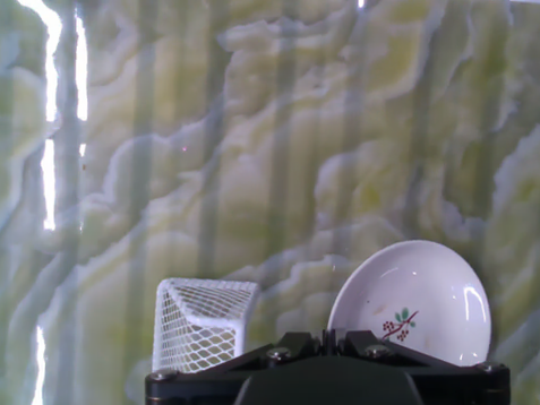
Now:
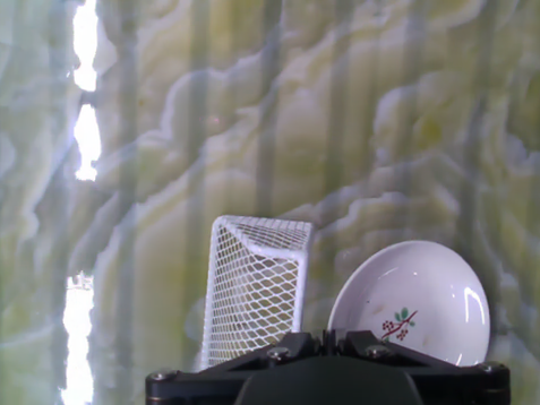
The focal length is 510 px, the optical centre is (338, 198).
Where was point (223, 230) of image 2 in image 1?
[166, 295]
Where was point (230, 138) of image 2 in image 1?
[172, 201]
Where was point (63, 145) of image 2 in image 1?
[7, 206]
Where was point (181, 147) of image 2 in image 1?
[124, 210]
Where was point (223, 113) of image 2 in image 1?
[166, 177]
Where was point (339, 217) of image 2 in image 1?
[281, 279]
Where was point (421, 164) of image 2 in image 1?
[361, 229]
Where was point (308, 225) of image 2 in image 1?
[253, 285]
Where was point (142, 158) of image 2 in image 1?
[84, 221]
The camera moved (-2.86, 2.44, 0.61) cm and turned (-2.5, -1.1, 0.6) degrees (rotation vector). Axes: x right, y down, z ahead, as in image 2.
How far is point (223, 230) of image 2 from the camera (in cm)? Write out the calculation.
Same point in image 1: (166, 295)
Lens distortion: small
Without the rotation = (166, 295) rotated by (2.5, 1.1, -0.6) degrees = (179, 273)
Parallax in x = 179 - 223 = -44 px
Pixels from centre = 179 - 338 = -159 px
Depth = (focal length × move right - pixels from centre × move ahead) / parallax = (510 × (-2.86) - (-159) × 0.61) / (-44) = (-1458.6 - (-96.99)) / (-44) = -1361.61 / (-44) = 30.9 cm
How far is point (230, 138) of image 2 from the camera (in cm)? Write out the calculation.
Same point in image 1: (172, 201)
Lens distortion: small
Without the rotation = (172, 201) rotated by (2.5, 1.1, -0.6) degrees = (183, 180)
Parallax in x = 183 - 230 = -47 px
Pixels from centre = 183 - 338 = -155 px
Depth = (focal length × move right - pixels from centre × move ahead) / parallax = (510 × (-2.86) - (-155) × 0.61) / (-47) = (-1458.6 - (-94.55)) / (-47) = -1364.05 / (-47) = 29.0 cm
